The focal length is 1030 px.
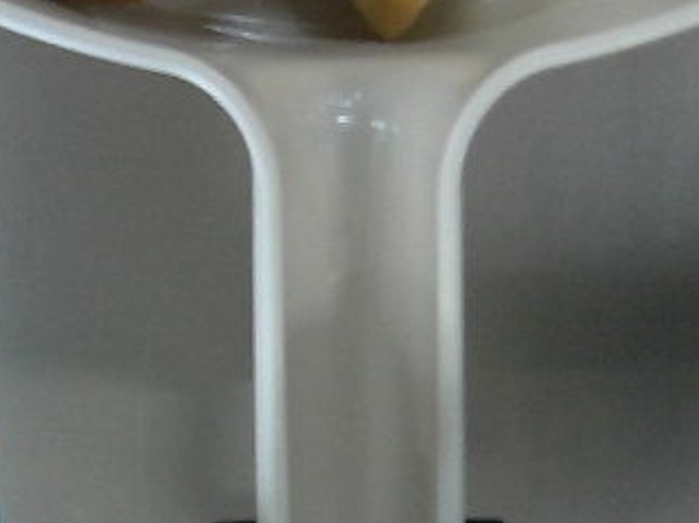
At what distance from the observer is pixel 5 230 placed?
21.4cm

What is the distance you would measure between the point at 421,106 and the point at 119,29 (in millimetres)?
53

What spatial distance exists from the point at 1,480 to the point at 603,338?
137 millimetres

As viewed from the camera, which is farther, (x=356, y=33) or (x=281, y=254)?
(x=356, y=33)

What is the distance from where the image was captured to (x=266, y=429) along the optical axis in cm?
14.7

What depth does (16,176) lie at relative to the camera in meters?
0.21

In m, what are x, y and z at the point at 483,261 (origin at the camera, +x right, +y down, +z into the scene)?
(0.028, 0.000, 0.220)

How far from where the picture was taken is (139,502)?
226mm

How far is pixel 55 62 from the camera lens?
20.8 centimetres

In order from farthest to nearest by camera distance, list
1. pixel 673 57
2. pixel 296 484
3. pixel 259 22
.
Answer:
pixel 673 57 → pixel 259 22 → pixel 296 484

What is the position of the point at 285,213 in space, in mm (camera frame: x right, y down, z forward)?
(-9, -7, 151)

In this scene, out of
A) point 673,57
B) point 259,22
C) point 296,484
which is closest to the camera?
point 296,484

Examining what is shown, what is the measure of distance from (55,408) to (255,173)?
9.7 cm

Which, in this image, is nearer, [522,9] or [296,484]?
[296,484]

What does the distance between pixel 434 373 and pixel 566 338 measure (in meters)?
0.08

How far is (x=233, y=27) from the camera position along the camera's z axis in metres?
0.19

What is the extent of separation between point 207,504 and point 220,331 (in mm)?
40

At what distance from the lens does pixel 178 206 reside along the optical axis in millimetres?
215

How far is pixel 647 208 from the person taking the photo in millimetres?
221

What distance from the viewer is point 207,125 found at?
8.37 inches

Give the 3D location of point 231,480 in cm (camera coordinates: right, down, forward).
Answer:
(-2.6, 4.9, 22.6)

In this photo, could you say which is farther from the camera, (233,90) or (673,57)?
(673,57)

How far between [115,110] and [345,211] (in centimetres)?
7.9
